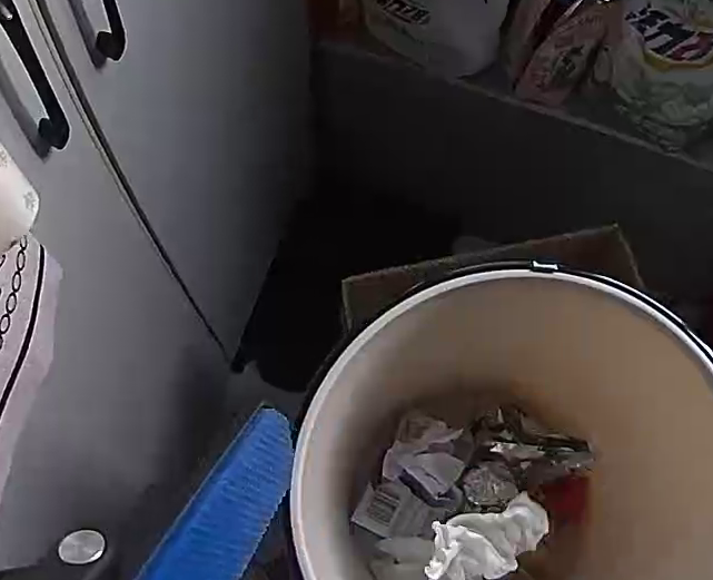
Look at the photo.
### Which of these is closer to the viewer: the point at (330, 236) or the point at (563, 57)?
The point at (563, 57)

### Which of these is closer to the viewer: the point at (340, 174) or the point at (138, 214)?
The point at (138, 214)

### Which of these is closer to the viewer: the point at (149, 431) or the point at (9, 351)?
The point at (9, 351)

